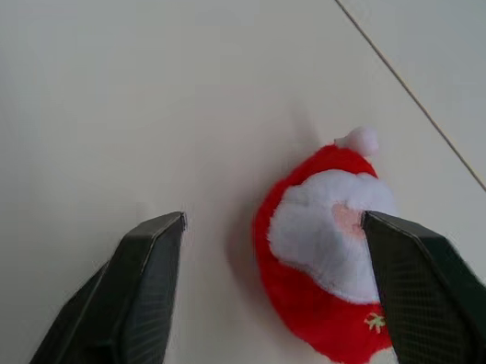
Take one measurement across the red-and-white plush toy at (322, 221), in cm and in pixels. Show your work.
Actual size: about 7.8 cm
Edges: (319, 352), (325, 146)
Size in pixels = sqrt((325 - 319)^2 + (352 - 146)^2) = 206 px
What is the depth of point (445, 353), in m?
0.063
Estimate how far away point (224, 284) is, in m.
0.125
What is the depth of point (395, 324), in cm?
8.1
